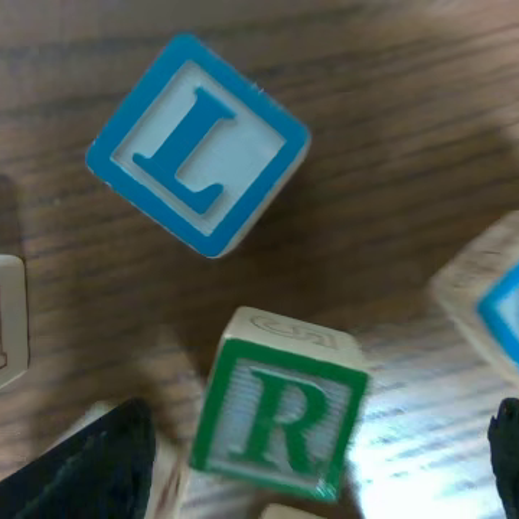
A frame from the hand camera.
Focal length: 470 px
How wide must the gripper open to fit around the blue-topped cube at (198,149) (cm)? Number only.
3.1
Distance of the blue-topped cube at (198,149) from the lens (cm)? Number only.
8.4
